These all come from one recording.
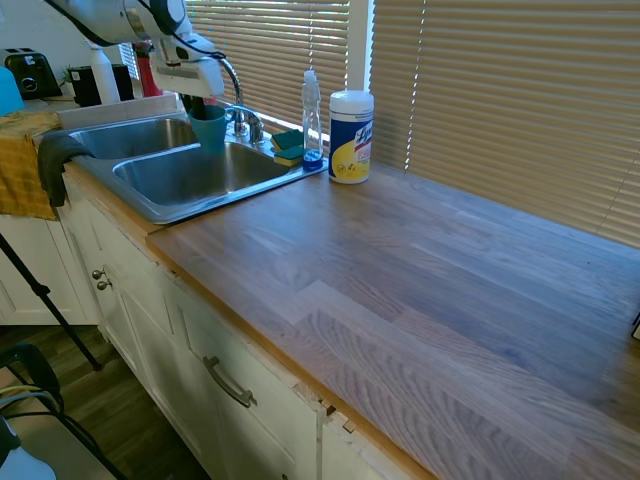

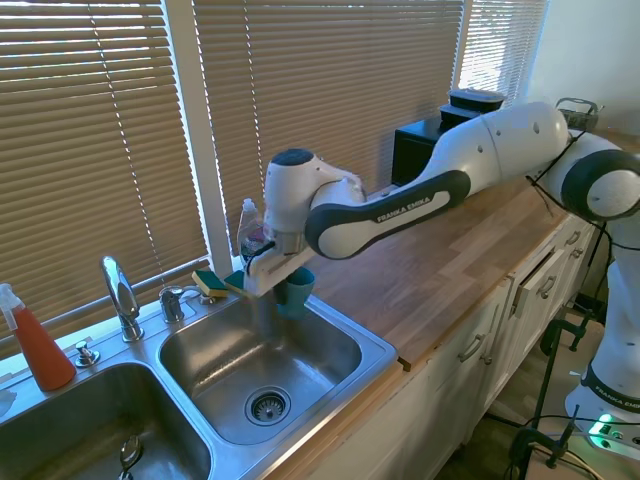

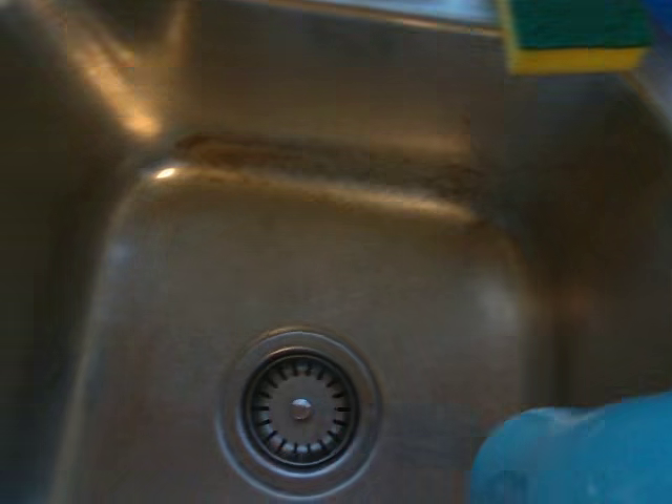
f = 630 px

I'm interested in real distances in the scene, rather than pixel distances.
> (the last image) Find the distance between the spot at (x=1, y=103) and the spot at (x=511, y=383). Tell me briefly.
Around 33.3 cm, point to point.
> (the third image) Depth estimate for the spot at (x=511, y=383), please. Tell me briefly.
Approximately 41.1 cm.
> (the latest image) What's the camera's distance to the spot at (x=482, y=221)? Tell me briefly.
I'd say 43.4 cm.
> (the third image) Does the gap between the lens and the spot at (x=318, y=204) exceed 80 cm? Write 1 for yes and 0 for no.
0
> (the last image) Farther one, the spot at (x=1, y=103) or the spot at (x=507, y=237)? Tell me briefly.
the spot at (x=507, y=237)
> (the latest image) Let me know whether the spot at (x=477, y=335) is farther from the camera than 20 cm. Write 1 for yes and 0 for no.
1
